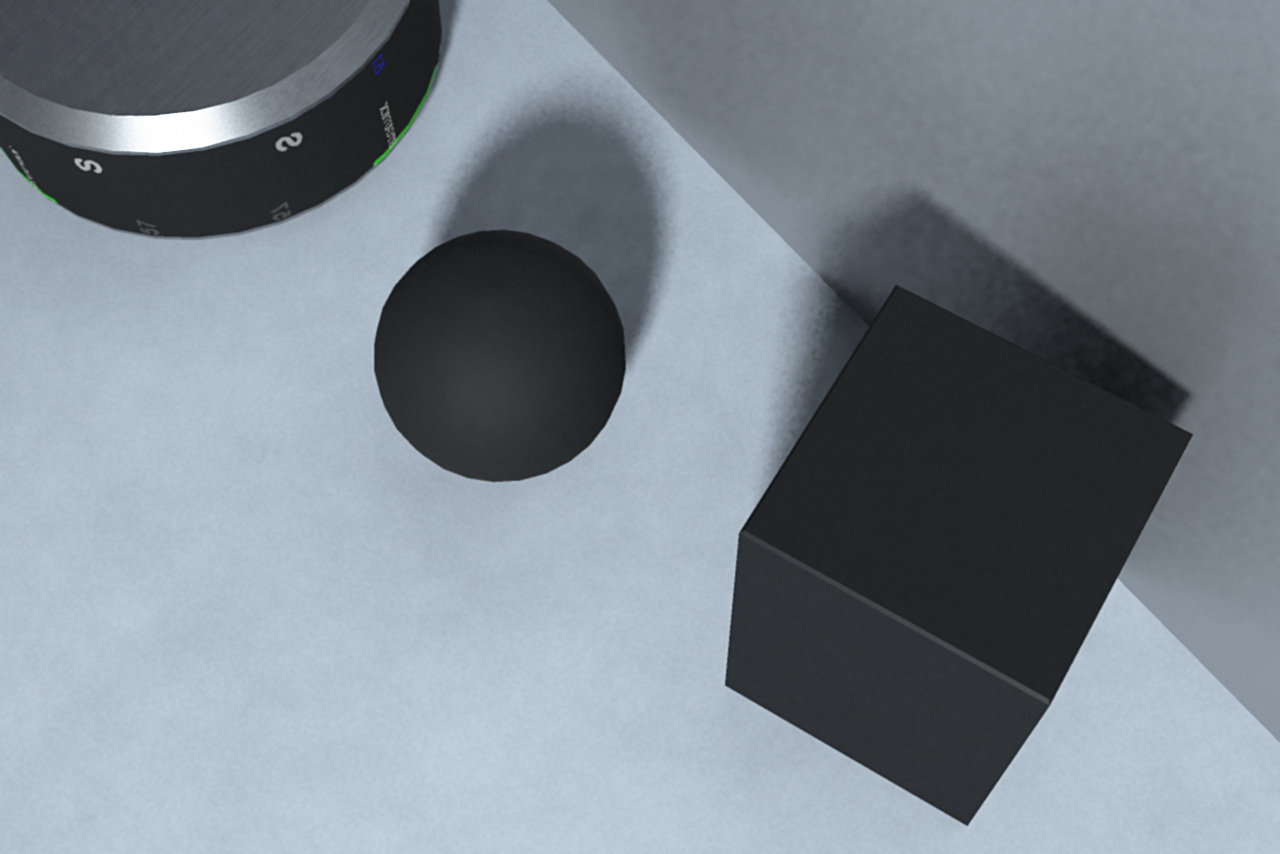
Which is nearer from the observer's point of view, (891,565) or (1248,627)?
(891,565)

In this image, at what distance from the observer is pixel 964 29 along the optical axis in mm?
222

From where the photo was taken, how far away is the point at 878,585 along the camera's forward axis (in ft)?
0.69

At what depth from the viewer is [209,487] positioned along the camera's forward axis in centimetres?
29.0

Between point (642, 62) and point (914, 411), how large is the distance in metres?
0.12

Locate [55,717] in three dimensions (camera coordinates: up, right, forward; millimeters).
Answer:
(-45, -91, 273)

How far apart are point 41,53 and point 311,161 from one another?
0.05 metres

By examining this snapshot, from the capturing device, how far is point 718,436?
29.2cm

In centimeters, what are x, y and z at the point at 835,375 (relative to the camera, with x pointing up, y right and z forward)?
(0.9, 3.3, 29.7)

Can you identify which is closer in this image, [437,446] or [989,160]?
[989,160]

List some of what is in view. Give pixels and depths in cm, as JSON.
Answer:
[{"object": "ball", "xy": [499, 355], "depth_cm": 25.7}]

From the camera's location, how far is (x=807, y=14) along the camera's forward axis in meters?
0.25

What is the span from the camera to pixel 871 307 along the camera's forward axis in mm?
295

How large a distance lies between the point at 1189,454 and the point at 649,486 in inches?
3.50

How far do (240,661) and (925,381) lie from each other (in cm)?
12.1

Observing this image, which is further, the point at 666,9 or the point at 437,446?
the point at 666,9

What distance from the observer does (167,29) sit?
287mm

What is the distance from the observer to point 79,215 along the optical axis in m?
0.31
